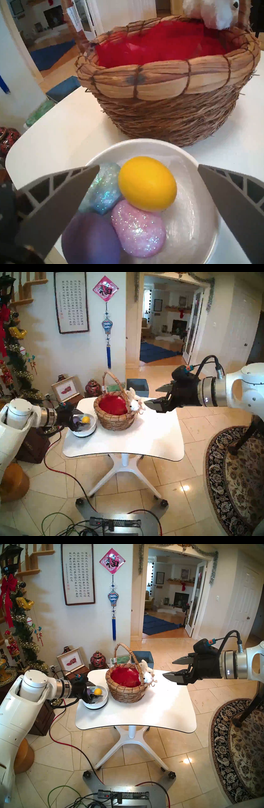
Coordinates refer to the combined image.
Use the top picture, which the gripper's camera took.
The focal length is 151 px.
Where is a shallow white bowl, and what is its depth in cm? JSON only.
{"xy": [203, 218], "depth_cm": 12.7}
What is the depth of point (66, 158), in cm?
22.7
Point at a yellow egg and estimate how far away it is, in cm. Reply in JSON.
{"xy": [147, 183], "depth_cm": 10.7}
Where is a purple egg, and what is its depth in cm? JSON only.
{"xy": [91, 245], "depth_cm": 8.8}
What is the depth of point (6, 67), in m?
0.91
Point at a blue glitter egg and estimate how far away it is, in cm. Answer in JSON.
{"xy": [102, 189], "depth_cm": 12.8}
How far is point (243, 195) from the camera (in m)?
0.06
